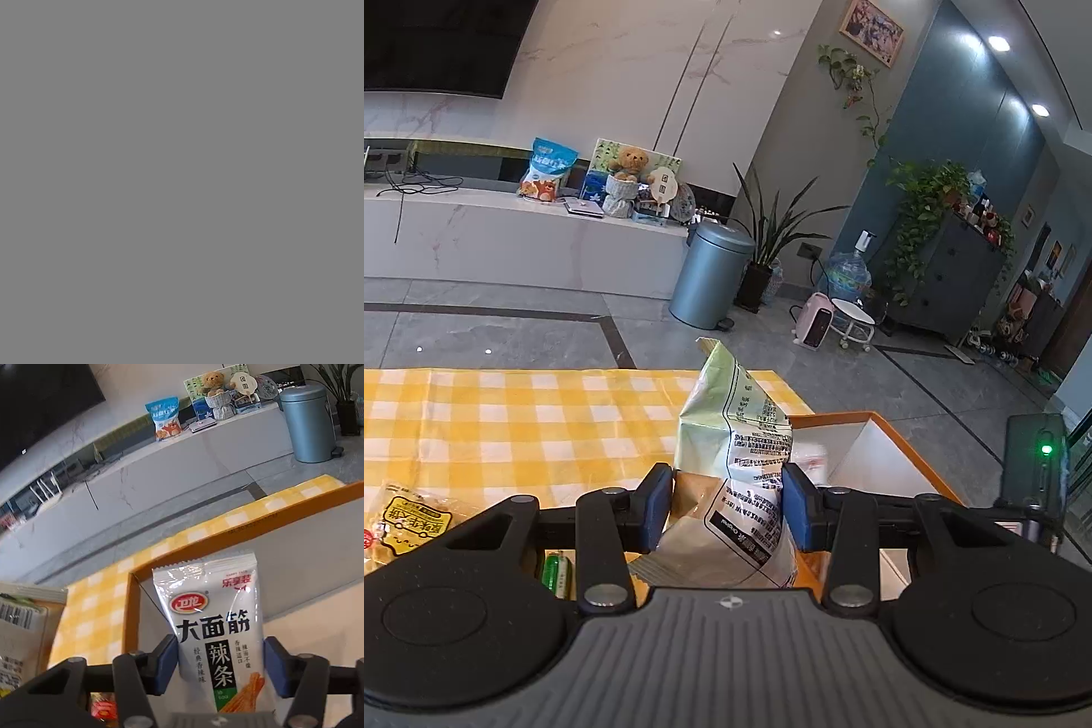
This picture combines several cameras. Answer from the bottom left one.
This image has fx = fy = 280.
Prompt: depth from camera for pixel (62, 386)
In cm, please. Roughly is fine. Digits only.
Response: 134

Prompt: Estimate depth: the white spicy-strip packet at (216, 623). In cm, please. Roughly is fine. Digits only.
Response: 12

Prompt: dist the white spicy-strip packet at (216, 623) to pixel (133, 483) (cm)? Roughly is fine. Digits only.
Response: 151

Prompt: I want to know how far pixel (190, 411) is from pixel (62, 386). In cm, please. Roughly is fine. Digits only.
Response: 80

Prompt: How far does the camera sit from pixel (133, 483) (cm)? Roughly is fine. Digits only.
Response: 155

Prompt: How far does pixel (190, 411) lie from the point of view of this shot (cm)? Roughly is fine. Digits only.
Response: 159

